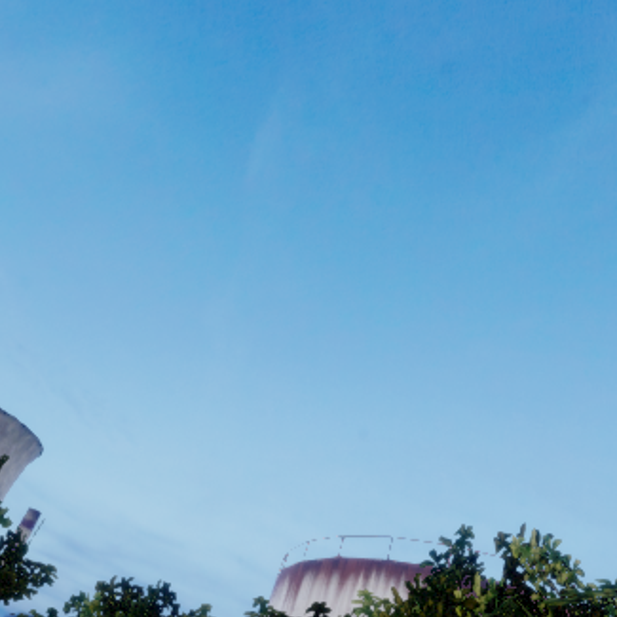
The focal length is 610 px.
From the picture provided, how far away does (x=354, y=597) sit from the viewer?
228 feet

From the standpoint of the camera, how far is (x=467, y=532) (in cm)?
1054

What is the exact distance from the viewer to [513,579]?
874 cm

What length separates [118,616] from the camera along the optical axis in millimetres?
15677

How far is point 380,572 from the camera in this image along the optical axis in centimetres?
7007
